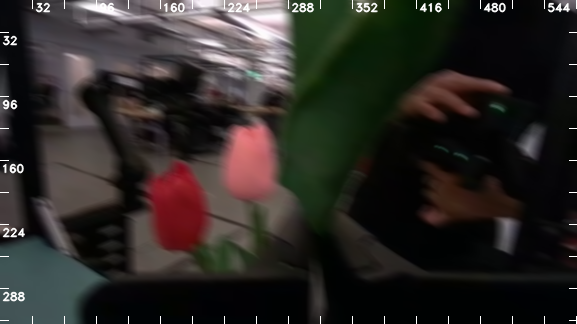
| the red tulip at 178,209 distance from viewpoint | 163 mm. |
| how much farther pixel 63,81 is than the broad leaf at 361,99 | 5040 mm. |
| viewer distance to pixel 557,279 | 35 mm. |
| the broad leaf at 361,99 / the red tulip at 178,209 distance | 130 mm. |
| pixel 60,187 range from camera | 3341 mm. |
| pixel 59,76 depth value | 5074 mm. |
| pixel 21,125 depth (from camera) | 608 mm. |
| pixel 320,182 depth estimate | 79 mm. |
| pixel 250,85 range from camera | 5019 mm. |
